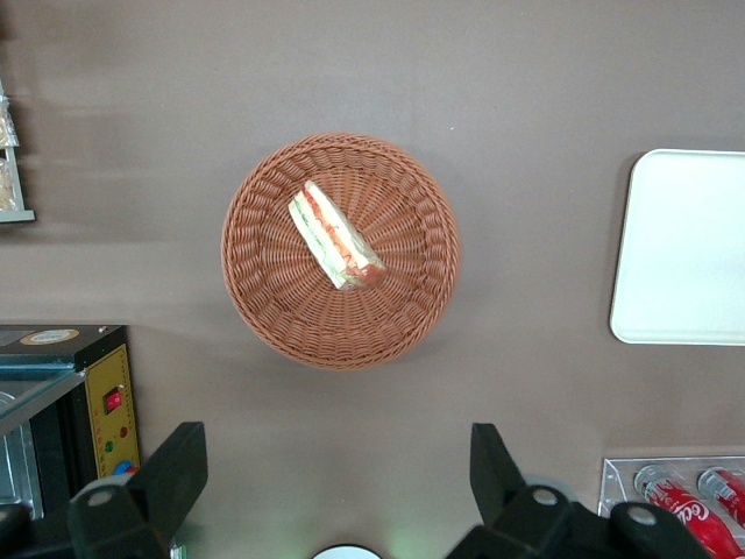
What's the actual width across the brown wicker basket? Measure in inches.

11.4 inches

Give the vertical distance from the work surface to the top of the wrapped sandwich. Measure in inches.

5.1 inches

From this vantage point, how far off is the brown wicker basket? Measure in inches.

23.6 inches

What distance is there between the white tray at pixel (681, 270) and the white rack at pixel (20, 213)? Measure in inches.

34.3 inches

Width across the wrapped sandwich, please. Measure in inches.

2.2 inches

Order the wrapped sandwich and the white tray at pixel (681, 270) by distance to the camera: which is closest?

the wrapped sandwich

